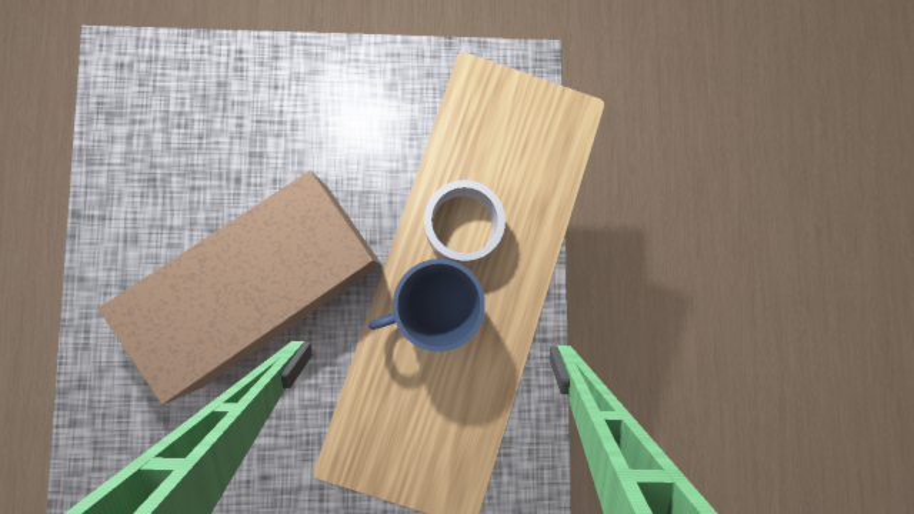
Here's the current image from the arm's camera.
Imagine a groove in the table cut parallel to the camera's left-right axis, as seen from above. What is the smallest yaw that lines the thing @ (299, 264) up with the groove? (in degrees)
35
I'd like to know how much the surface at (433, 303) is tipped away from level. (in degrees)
0
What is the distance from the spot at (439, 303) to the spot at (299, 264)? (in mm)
168
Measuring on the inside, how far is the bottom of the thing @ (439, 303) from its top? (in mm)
90
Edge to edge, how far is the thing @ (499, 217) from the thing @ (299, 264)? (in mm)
64
